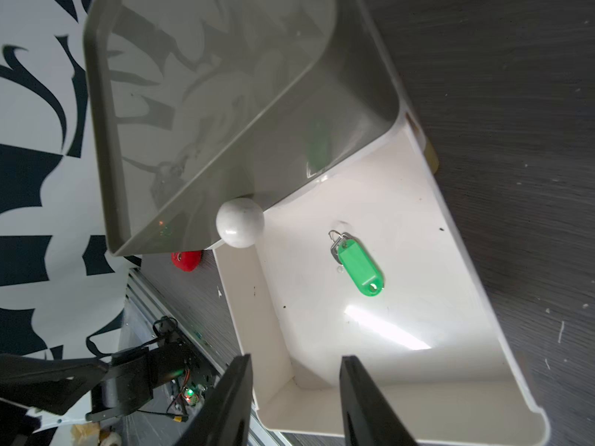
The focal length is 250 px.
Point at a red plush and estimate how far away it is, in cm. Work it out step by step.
Position in the image: (186, 260)
Opposite edges: (172, 262), (201, 261)
Span in the image = √((201 − 172)² + (262 − 261)²) = 29 px
Physical span ≈ 5.3 cm
Depth = focal length × physical span / span in the image = 250 × 5.3 / 29 = 45.7 cm
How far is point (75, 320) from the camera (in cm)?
60.8
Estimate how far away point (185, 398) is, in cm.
48.6
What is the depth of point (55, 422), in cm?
21.1
